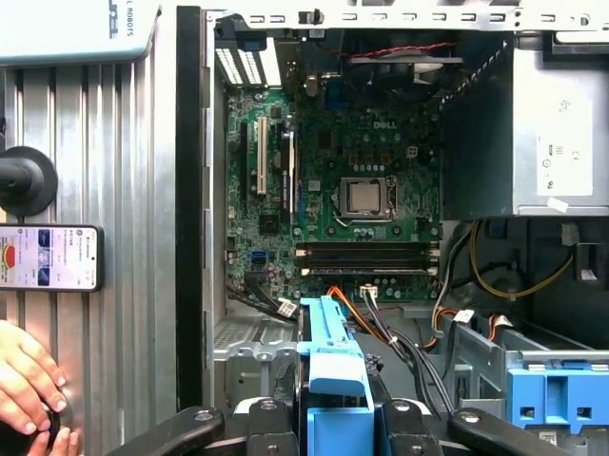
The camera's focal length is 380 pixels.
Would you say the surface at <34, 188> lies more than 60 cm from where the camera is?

No

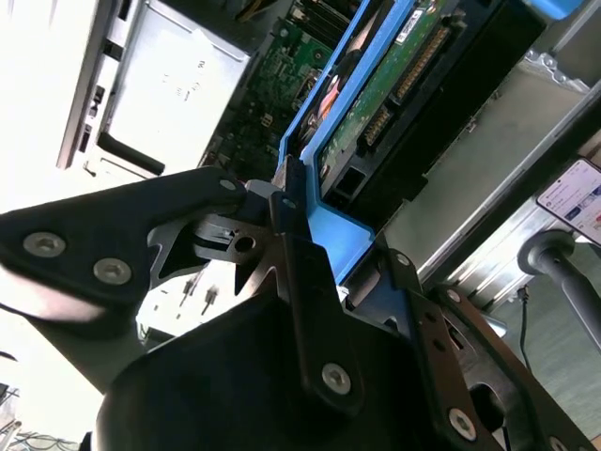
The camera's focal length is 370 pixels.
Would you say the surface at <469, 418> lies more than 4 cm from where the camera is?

Yes

